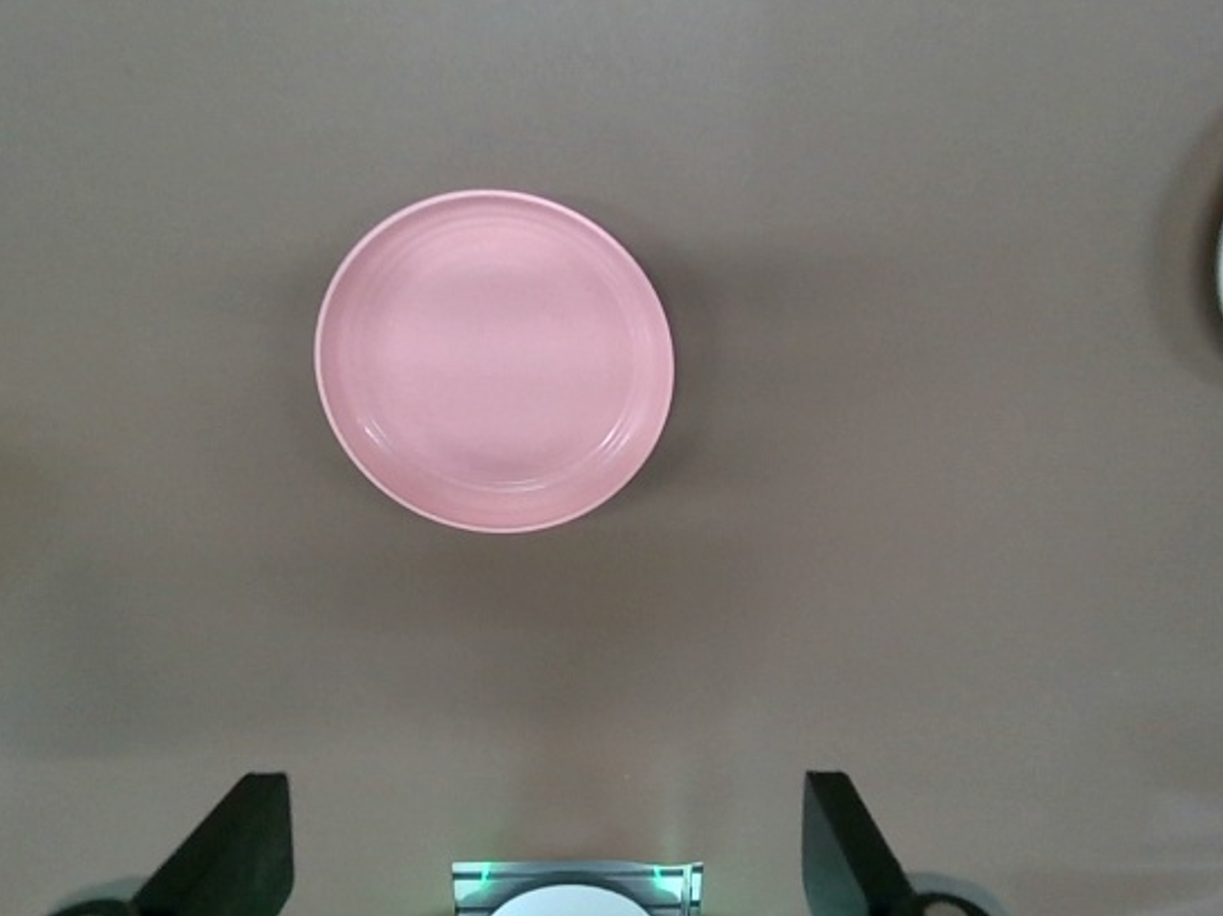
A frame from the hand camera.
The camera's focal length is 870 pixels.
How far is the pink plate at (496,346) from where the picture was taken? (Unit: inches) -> around 19.7 inches
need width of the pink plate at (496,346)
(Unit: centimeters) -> around 19.6 centimeters
